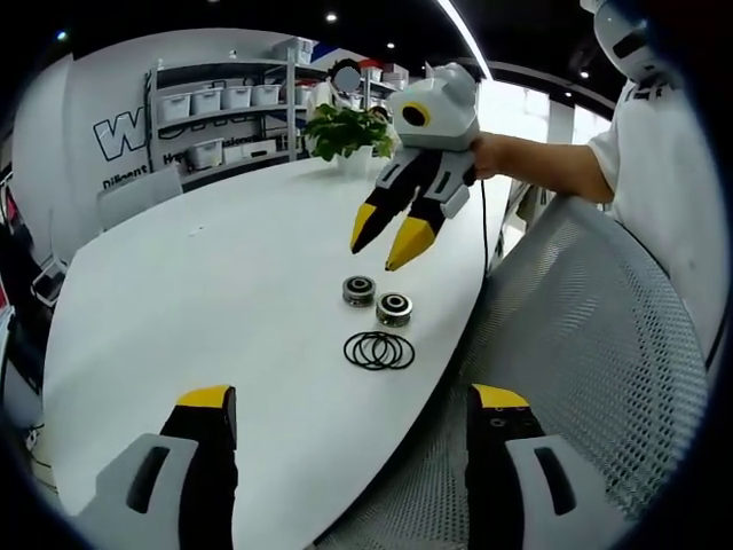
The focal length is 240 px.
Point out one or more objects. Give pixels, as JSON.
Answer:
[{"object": "rings", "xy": [380, 350]}]

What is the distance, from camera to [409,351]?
242 millimetres

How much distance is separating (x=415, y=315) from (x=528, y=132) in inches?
225.67

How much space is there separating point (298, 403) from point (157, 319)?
25.3cm

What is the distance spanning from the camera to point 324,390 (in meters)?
0.203

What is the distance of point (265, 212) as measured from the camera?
1.859 feet

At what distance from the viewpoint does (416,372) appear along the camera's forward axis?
0.219 metres

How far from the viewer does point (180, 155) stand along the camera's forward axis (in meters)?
1.743

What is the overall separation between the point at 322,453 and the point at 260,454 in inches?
2.03

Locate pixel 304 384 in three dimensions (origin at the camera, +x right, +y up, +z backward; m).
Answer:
(-0.053, -0.097, -0.206)

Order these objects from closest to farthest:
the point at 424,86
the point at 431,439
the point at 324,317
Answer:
1. the point at 424,86
2. the point at 431,439
3. the point at 324,317

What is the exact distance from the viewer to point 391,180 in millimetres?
221

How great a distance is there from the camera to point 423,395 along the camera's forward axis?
0.199 m

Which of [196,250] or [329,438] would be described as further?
[196,250]

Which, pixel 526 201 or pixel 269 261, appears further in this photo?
pixel 526 201

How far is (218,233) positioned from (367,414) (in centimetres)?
48.9

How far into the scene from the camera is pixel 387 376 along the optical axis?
0.217 meters

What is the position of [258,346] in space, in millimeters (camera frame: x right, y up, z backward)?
(-112, -73, -239)
